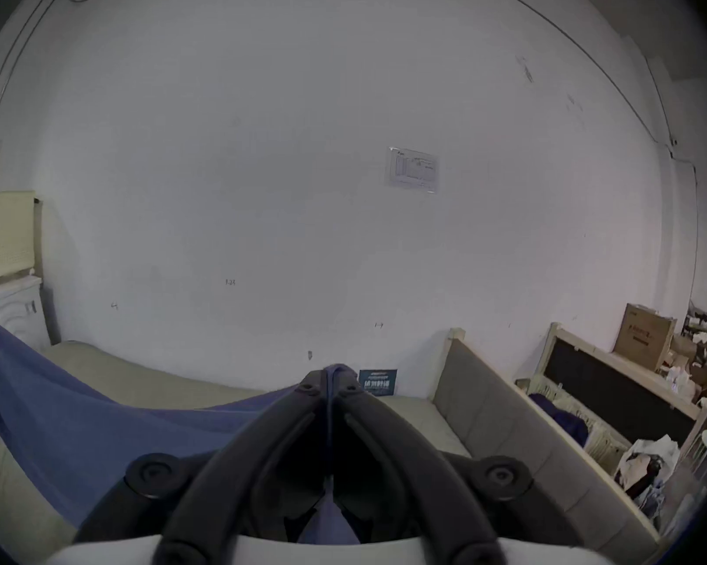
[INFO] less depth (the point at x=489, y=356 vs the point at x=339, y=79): The point at x=339, y=79.
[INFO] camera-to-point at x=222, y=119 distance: 73.4cm.
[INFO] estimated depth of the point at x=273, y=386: 100.3cm.
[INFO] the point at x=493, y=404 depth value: 65.6cm.
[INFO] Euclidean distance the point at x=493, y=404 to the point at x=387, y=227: 73.0cm.
